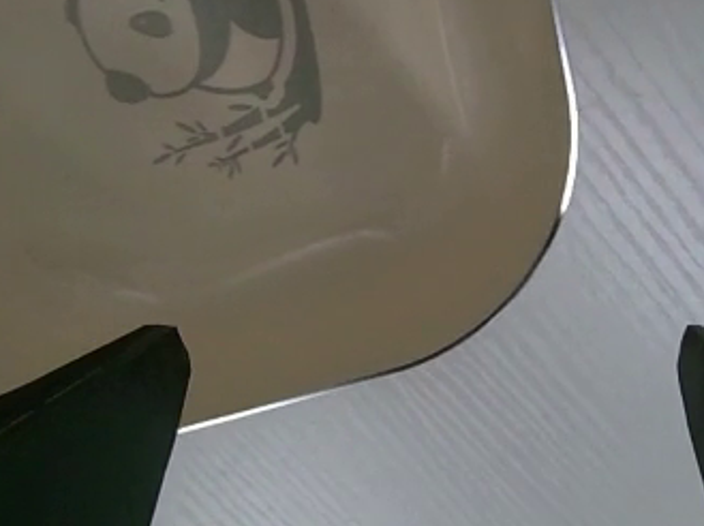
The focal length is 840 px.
**Question:** What's the distance from the claw tips to the glossy lavender panda plate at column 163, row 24?
a. 0.092 m b. 0.300 m c. 0.166 m d. 0.051 m
**Answer:** a. 0.092 m

